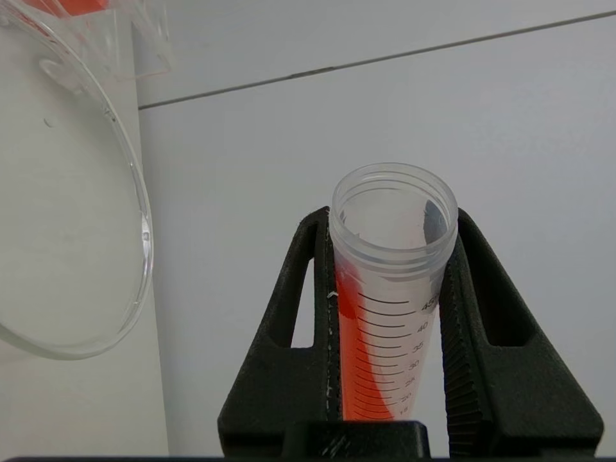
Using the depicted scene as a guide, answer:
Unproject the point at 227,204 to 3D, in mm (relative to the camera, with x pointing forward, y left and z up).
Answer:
(397, 73, 25)

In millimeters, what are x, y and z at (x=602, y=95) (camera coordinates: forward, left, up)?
(375, -284, 131)

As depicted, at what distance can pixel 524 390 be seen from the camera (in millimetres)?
69

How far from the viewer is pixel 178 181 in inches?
16.11

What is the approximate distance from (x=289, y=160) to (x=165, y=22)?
0.210 meters

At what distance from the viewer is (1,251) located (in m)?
0.221

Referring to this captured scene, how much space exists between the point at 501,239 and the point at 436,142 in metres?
0.109

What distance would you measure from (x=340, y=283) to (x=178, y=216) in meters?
0.314

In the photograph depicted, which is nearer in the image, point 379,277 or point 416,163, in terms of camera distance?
point 379,277

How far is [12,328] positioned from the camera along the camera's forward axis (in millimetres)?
215

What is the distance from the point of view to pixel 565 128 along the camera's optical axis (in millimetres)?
372

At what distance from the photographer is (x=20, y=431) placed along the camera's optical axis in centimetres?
20.6

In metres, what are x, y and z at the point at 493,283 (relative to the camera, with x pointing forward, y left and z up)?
(0.095, -0.044, -0.012)

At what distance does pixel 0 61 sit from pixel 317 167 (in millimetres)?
234

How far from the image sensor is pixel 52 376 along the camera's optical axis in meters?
0.233

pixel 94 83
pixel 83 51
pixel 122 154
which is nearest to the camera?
pixel 83 51

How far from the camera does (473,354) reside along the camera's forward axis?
0.260 feet

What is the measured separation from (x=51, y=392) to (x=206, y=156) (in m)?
0.242

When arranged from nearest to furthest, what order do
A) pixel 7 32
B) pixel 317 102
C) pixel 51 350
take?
pixel 51 350 < pixel 7 32 < pixel 317 102

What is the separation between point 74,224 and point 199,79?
0.217m

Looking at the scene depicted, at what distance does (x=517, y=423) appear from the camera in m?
0.064

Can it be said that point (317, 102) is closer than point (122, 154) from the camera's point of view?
No
